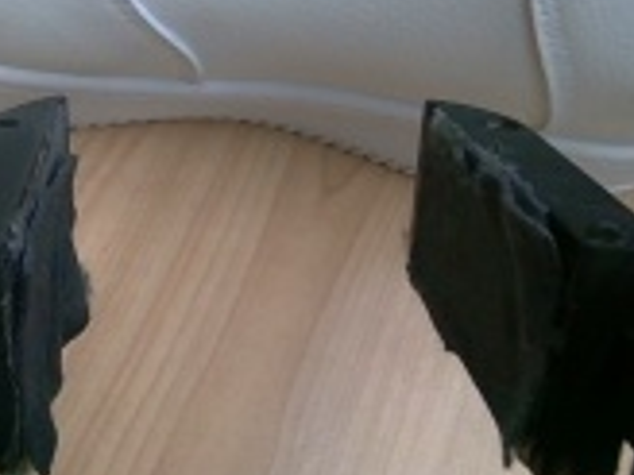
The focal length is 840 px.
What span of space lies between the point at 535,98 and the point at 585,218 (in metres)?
0.100

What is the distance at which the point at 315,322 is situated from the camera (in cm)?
20.4

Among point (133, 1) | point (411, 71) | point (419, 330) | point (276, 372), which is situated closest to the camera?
point (133, 1)

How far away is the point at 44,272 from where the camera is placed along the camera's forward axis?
0.084 meters

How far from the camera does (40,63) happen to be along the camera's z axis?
15.8 centimetres

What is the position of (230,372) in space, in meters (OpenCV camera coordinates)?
(-0.020, 0.030, 0.189)

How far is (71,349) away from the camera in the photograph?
17.3 centimetres

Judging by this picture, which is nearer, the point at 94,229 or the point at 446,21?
the point at 446,21

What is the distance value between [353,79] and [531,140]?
0.084m

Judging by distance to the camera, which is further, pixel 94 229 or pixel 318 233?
pixel 318 233

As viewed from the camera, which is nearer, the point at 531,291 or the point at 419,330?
the point at 531,291

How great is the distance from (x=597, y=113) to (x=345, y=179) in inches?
2.57

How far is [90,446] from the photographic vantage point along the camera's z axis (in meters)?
0.168

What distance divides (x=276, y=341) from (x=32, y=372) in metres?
0.118

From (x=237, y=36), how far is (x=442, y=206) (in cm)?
7.3

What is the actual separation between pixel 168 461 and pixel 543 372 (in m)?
0.109

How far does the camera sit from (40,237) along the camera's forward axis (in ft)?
0.273

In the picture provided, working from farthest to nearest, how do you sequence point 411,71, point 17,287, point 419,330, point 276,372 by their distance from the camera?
1. point 419,330
2. point 276,372
3. point 411,71
4. point 17,287

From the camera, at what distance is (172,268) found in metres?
0.190

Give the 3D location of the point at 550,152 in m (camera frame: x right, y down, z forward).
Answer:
(0.024, -0.009, 0.095)

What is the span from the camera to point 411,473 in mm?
203

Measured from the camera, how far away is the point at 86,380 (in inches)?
6.79

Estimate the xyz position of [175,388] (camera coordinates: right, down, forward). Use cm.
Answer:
(-3.1, 3.2, 18.1)
